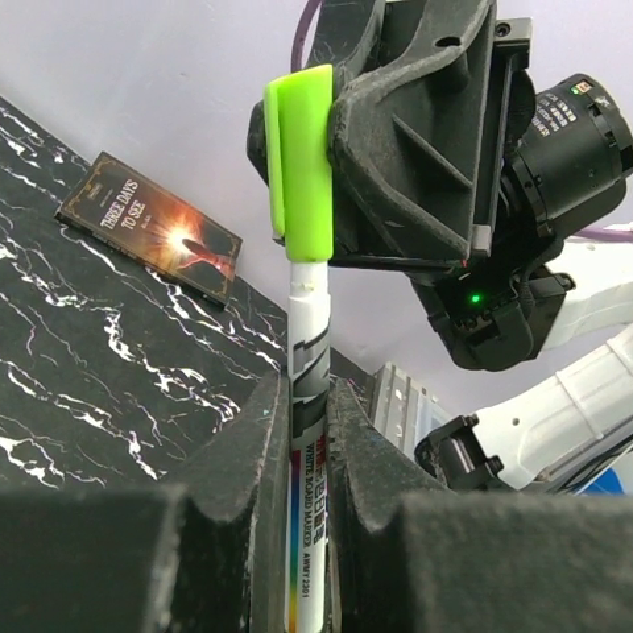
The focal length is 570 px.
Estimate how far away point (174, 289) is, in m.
0.639
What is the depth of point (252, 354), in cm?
64.7
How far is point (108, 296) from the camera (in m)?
0.565
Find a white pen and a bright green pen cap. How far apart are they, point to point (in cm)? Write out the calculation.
White pen: pixel (306, 528), depth ~ 12.5 cm
Bright green pen cap: pixel (300, 165), depth ~ 12.2 cm
Difference in the image plane ~ 7.9 cm
Depth difference = 12.5 - 12.2 = 0.3 cm
Straight-line distance = sqrt(difference in the image plane**2 + depth difference**2) = sqrt(7.9**2 + 0.3**2) = 7.9 cm
